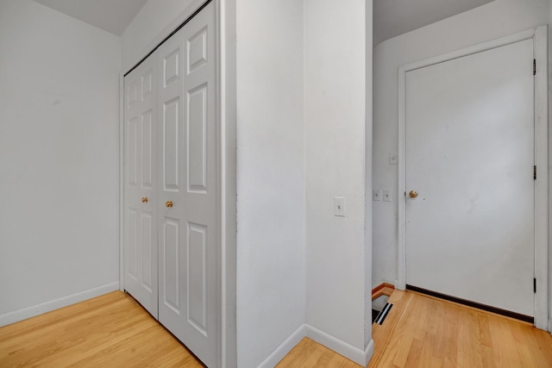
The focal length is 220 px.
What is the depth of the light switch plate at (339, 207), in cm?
137.3
